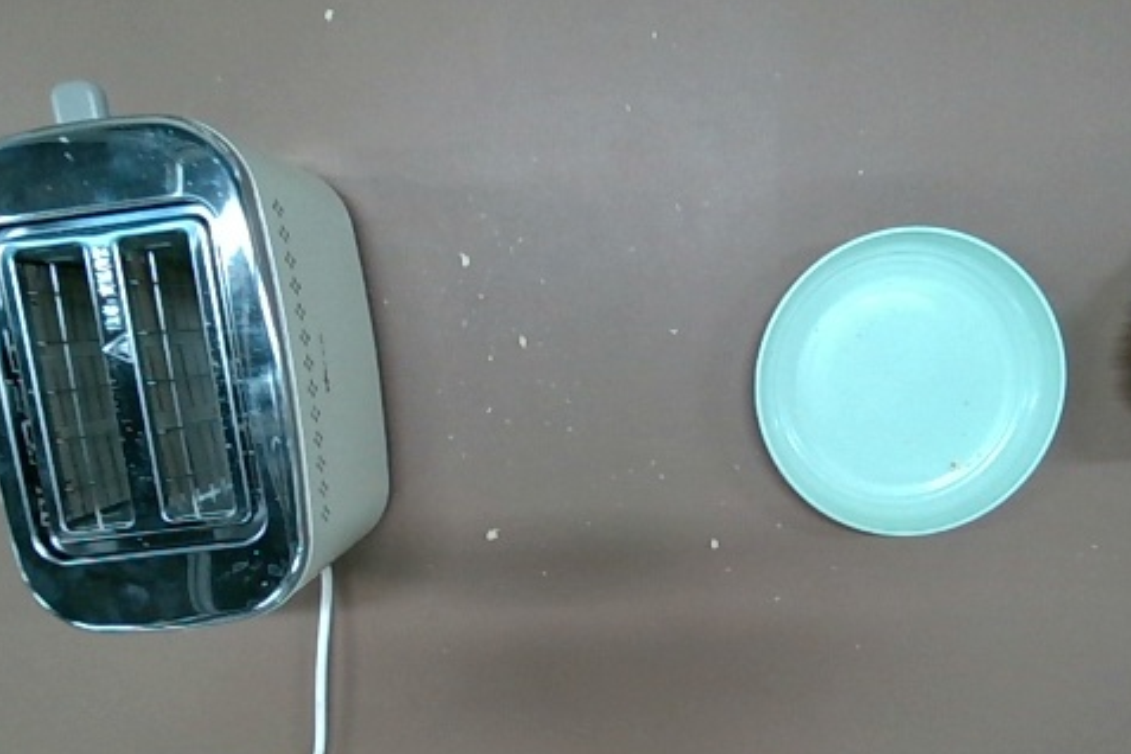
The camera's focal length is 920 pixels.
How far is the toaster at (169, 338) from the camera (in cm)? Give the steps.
Actual size ~ 24.3 cm
Endpoints: (128, 118), (222, 619)
Apparent size = sqrt((222 - 128)**2 + (619 - 118)**2) = 510 px
Depth = focal length * actual size / apparent size = 920 * 24.3 / 510 = 43.8 cm
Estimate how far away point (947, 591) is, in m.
0.627
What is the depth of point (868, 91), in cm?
58.4
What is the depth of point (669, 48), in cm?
58.5
